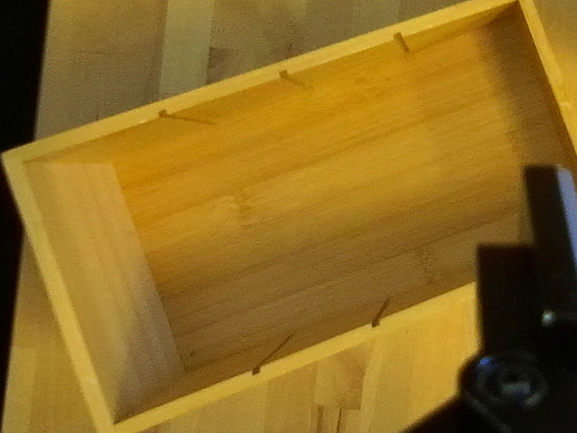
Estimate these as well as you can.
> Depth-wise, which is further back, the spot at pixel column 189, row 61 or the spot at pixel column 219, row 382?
spot at pixel column 189, row 61
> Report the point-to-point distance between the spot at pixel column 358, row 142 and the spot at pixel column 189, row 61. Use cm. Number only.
11.6
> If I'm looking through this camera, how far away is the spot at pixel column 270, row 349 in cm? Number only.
54.1
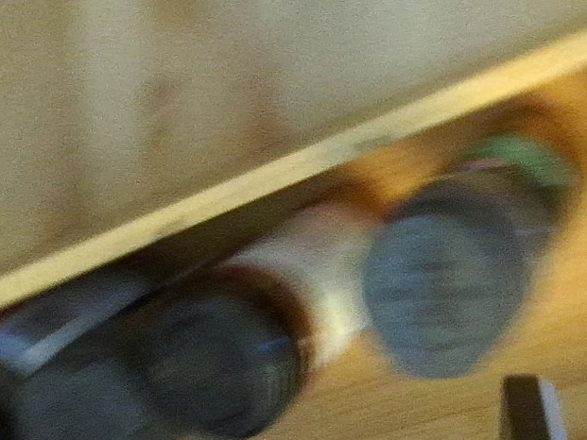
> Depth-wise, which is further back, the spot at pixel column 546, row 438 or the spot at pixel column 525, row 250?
spot at pixel column 525, row 250
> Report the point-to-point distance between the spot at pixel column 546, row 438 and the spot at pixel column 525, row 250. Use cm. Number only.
10.9
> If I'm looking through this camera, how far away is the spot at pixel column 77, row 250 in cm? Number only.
29.3
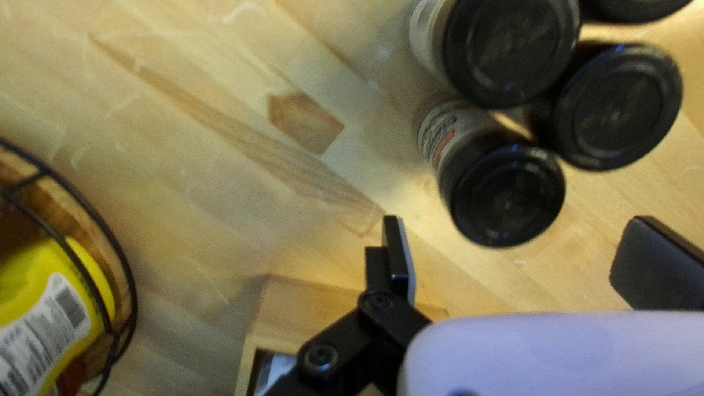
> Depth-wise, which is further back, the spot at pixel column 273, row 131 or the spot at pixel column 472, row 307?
spot at pixel column 472, row 307
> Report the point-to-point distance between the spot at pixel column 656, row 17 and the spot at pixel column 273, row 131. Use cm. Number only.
19.2
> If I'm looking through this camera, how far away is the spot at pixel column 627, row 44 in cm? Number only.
12.6
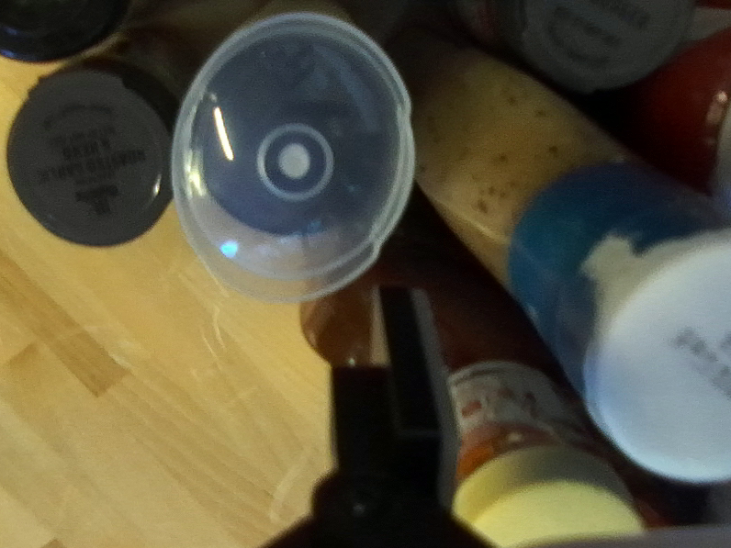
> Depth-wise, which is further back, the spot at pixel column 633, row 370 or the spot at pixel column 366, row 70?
spot at pixel column 366, row 70
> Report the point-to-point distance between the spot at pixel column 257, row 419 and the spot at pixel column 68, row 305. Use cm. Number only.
8.6
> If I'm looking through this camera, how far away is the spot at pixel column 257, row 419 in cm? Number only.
38.0
